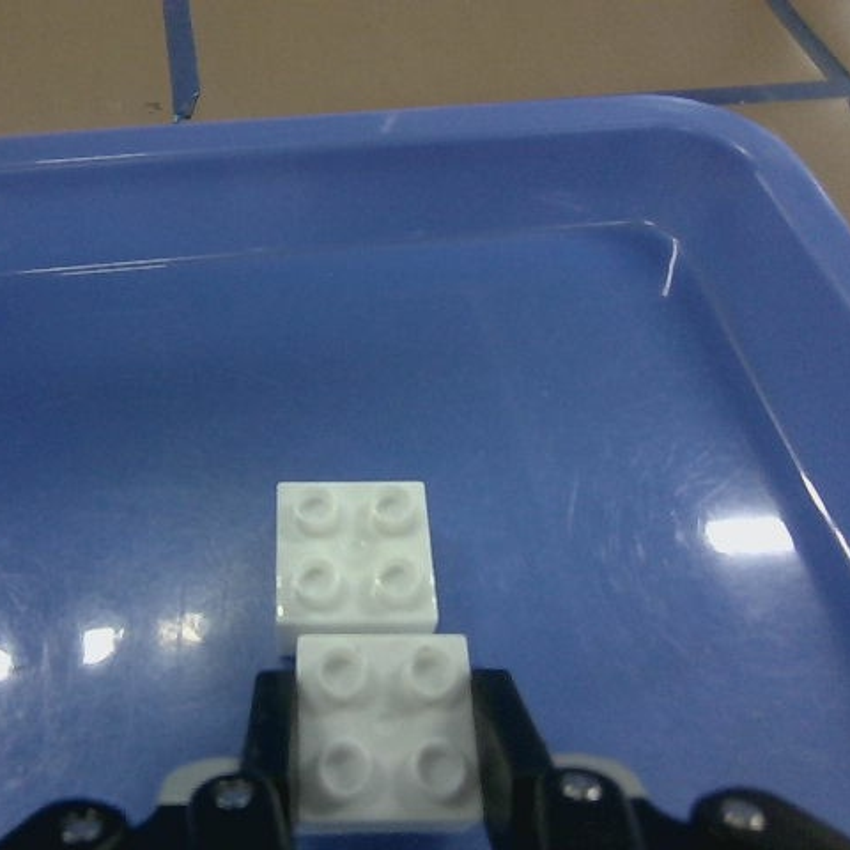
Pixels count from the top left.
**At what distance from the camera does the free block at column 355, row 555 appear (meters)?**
Looks like 0.167 m.

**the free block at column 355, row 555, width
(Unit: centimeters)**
Around 3.1 cm, I'd say.

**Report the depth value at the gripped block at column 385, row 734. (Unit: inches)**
It's 5.6 in away.

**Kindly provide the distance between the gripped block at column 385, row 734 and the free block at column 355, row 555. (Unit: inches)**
roughly 1.4 in

